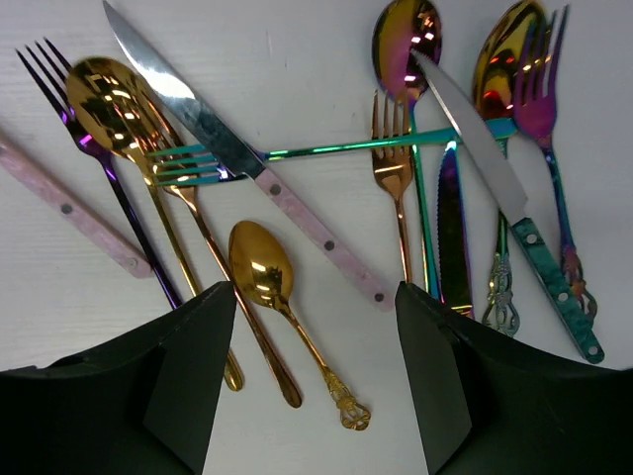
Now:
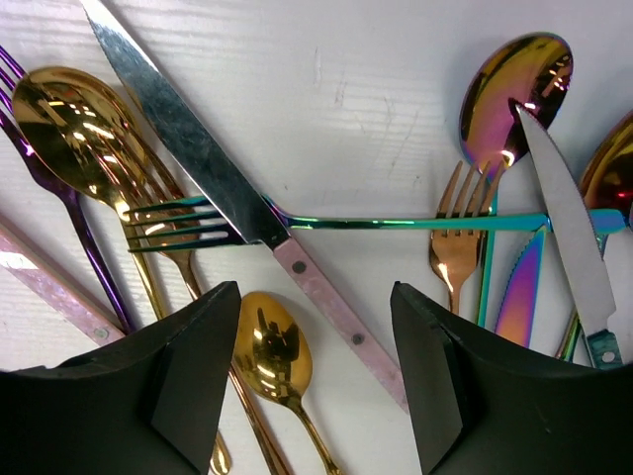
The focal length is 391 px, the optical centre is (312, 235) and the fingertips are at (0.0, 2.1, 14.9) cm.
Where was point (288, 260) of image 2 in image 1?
[266, 185]
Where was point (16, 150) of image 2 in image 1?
[63, 124]
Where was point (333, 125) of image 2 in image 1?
[285, 82]
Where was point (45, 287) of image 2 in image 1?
[89, 227]
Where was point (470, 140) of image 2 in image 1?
[383, 77]
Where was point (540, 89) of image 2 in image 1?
[419, 31]
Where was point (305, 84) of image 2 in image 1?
[261, 57]
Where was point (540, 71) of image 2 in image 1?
[413, 17]
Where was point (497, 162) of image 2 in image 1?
[406, 90]
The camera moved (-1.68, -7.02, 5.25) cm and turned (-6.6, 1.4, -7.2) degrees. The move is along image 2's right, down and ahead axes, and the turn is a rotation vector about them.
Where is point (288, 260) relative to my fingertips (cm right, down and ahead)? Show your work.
Match in image 1: (266, 185)
Lens distortion: small
Corrected for the turn = (266, 185) rotated by (6.6, -1.4, 7.2) degrees = (265, 132)
Shift in y = 132 - 260 = -128 px
Pixels from centre = 132 - 235 = -103 px
Depth = (focal length * move down - pixels from centre * move ahead) / shift = (391 * (-7.02) - (-103) * 5.25) / (-128) = (-2744.82 - (-540.75)) / (-128) = -2204.07 / (-128) = 17.2 cm
Right of the camera = (x - centre x) * depth / focal length = (288 - 312) * 17.2 / 391 = -1.1 cm
Down from the camera = (y - centre y) * depth / focal length = (260 - 235) * 17.2 / 391 = 1.1 cm
From the fingertips = (right, down, depth) - fingertips = (-1.1, 1.1, 17.2) - (0.0, 2.1, 14.9) = (-1.1, -1.0, 2.3) cm
Would closing now pinch that exact spot? no
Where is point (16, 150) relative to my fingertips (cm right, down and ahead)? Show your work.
Match in image 1: (63, 124)
Lens distortion: small
Corrected for the turn = (63, 124) rotated by (6.6, -1.4, 7.2) degrees = (57, 38)
Shift in y = 38 - 150 = -112 px
Pixels from centre = 38 - 235 = -197 px
Depth = (focal length * move down - pixels from centre * move ahead) / shift = (391 * (-7.02) - (-197) * 5.25) / (-112) = (-2744.82 - (-1034.25)) / (-112) = -1710.57 / (-112) = 15.3 cm
Right of the camera ~ -11.8 cm
Down from the camera ~ -3.4 cm
From the fingertips = (right, down, depth) - fingertips = (-11.8, -3.4, 15.3) - (0.0, 2.1, 14.9) = (-11.8, -5.5, 0.4) cm
Would closing now pinch that exact spot? no
